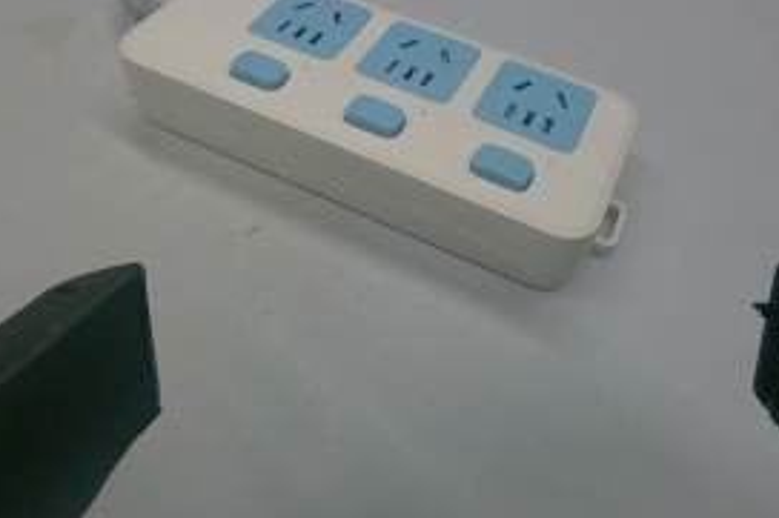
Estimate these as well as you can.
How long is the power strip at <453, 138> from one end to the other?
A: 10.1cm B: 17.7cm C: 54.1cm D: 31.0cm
B
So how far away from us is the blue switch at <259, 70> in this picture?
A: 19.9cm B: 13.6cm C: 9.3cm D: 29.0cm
A
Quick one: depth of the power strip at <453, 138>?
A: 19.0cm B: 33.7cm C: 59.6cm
A
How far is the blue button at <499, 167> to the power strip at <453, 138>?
1.8cm
